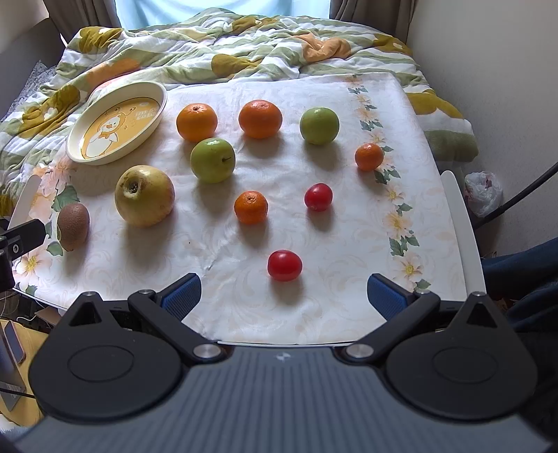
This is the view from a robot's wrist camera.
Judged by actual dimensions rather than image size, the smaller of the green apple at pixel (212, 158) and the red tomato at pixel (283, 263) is the red tomato.
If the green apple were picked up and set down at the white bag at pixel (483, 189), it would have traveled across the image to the right.
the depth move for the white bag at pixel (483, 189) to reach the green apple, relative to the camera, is closer
